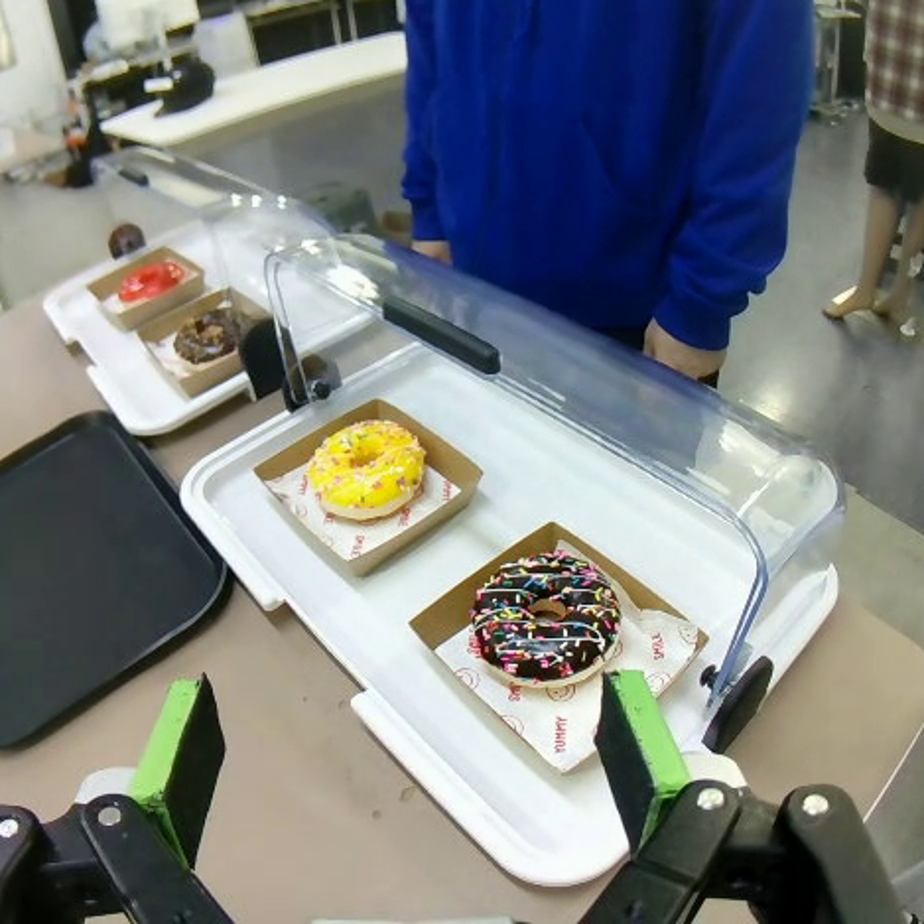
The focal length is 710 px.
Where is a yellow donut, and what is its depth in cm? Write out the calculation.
Location: (367, 469)
Edges: (315, 493), (420, 448)
Span in pixels = sqrt((420 - 315)^2 + (493 - 448)^2) = 114 px
True span ≈ 8.9 cm
Distance from the camera = focal length * true span / span in pixels = 710 * 8.9 / 114 = 55.4 cm
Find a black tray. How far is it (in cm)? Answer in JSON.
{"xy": [66, 568], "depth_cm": 54.8}
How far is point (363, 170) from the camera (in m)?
2.729
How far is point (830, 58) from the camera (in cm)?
346.8
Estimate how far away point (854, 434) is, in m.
1.766
